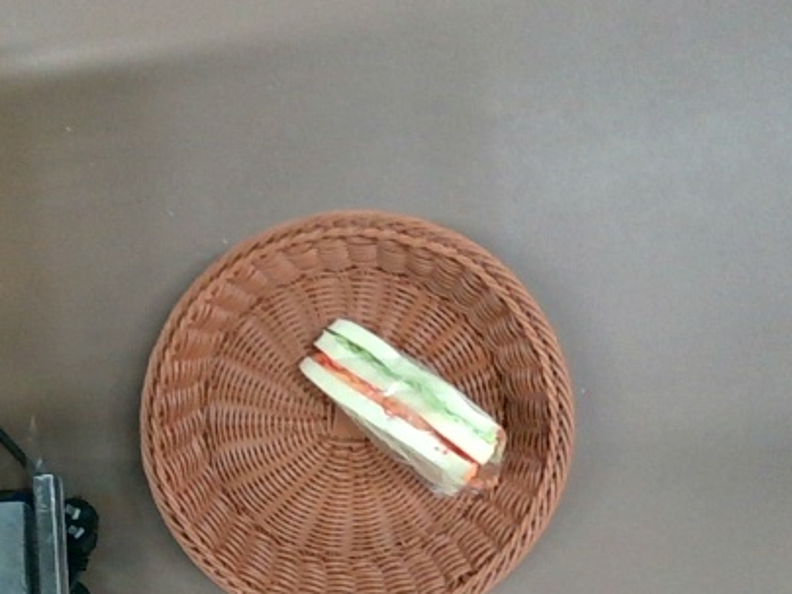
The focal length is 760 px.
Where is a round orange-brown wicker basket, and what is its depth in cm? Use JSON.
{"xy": [246, 498], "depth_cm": 57.4}
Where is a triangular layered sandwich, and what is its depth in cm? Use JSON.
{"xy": [404, 404], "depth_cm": 47.1}
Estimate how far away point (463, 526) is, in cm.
55.8
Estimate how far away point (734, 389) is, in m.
0.547
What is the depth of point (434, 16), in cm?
51.8
